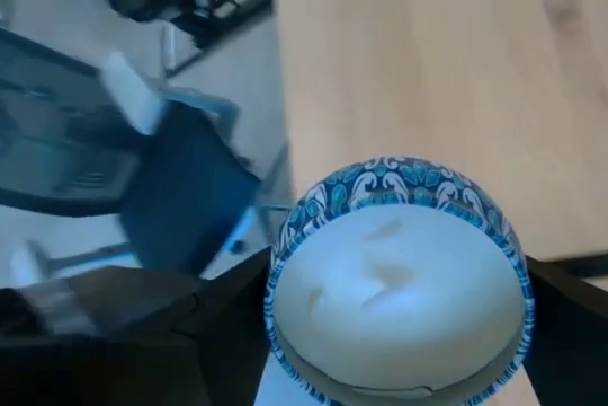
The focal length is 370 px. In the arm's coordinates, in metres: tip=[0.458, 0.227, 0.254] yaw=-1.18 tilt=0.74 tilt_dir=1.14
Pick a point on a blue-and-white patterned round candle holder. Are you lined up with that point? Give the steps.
Blue-and-white patterned round candle holder: pixel (401, 314)
Where the gripper would land if lowered vertically: (393, 264)
Gap right in the image ~ 0.013 m
Gap up in the image ~ -0.012 m
Image right, in the arm's axes = (cos(yaw), sin(yaw)) = (cos(-1.18), sin(-1.18)) = (0.381, -0.925)
Image up, in the arm's axes = (-sin(yaw), cos(yaw)) = (0.925, 0.381)
Move = gap right * image right + gap up * image up = 0.013 * (0.381, -0.925) + (-0.012) * (0.925, 0.381) = (-0.006, -0.017) m
Goal = tip + move = (0.458, 0.227) + (-0.006, -0.017) = (0.452, 0.210) m
Distance to move = sqrt((-0.006)**2 + (-0.017)**2) = 0.018 m
Lined up (within 0.02 m)? 0.018 < 0.02, so yes
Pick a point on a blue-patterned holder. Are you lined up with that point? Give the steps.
Blue-patterned holder: pixel (391, 179)
Where the gripper would land if lowered vertically: (393, 264)
Gap right in the image ~ 0.017 m
Gap up in the image ~ 0.017 m
Image right, in the arm's axes = (cos(yaw), sin(yaw)) = (cos(-1.18), sin(-1.18)) = (0.381, -0.925)
Image up, in the arm's axes = (-sin(yaw), cos(yaw)) = (0.925, 0.381)
Move = gap right * image right + gap up * image up = 0.017 * (0.381, -0.925) + 0.017 * (0.925, 0.381) = (0.022, -0.009) m
Goal = tip + move = (0.458, 0.227) + (0.022, -0.009) = (0.480, 0.218) m
Distance to move = sqrt(0.022**2 + (-0.009)**2) = 0.024 m
Lined up (within 0.02 m)? 0.024 >= 0.02, so no
